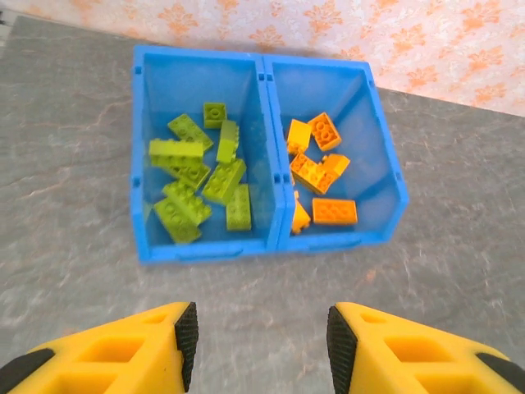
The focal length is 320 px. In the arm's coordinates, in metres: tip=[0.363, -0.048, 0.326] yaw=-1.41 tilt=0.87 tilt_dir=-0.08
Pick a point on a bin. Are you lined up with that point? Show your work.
Bin: pixel (268, 123)
Where the gripper would land if lowered straight down: (194, 325)
Gap right in the image ≈ 0.063 m
Gap up in the image ≈ 0.213 m
Image right, in the arm's axes = (cos(yaw), sin(yaw)) = (cos(-1.41), sin(-1.41)) = (0.160, -0.987)
Image up, in the arm's axes = (-sin(yaw), cos(yaw)) = (0.987, 0.160)
Move = gap right * image right + gap up * image up = 0.063 * (0.160, -0.987) + 0.213 * (0.987, 0.160) = (0.220, -0.028) m
Goal = tip + move = (0.363, -0.048) + (0.220, -0.028) = (0.583, -0.076) m
Length of the move = sqrt(0.220^2 + (-0.028)^2) = 0.222 m
Lined up (within 0.02 m)? 0.222 >= 0.02, so no
